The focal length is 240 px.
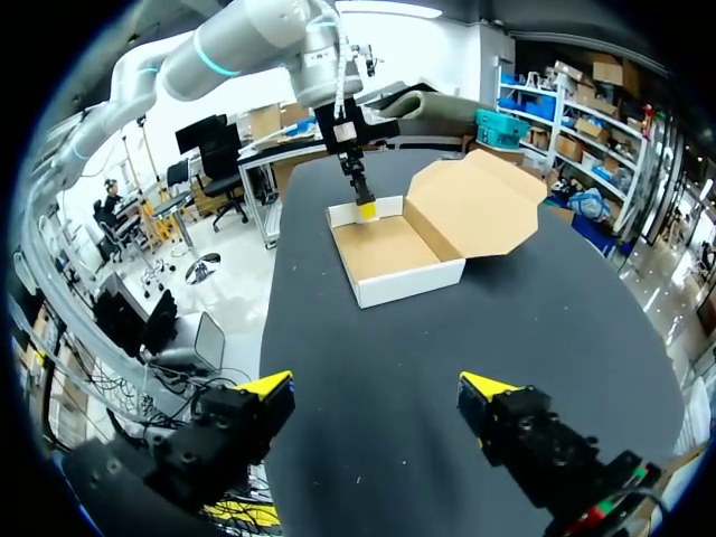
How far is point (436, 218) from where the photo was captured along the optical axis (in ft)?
1.137

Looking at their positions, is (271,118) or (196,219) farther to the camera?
(196,219)

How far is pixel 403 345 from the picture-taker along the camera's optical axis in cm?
25.1

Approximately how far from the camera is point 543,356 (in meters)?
0.222

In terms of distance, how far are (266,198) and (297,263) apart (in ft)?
7.224

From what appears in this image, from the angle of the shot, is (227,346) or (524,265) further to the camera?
(227,346)

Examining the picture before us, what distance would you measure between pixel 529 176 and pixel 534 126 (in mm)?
3117

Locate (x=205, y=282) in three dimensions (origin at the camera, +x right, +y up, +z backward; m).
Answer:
(-1.299, 0.028, -1.481)

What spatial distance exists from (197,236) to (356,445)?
8.887ft

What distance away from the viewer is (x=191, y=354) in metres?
0.720

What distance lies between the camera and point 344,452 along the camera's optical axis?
0.567 feet

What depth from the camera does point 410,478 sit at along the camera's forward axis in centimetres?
15.3

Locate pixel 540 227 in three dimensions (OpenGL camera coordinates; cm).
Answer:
(38.1, 13.3, -42.2)

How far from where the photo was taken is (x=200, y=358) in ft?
2.465

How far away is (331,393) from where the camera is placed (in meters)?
0.215

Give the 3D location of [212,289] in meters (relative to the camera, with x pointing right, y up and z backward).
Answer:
(-1.178, -0.023, -1.425)

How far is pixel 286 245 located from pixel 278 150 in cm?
115.2

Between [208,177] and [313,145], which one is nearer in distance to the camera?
[313,145]

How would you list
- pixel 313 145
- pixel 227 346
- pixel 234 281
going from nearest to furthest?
pixel 227 346 < pixel 313 145 < pixel 234 281

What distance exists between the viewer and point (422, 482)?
0.149m

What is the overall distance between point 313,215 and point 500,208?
35.2 centimetres

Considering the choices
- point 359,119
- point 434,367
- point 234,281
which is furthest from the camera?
point 234,281

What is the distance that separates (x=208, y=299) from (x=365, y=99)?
2.824 m
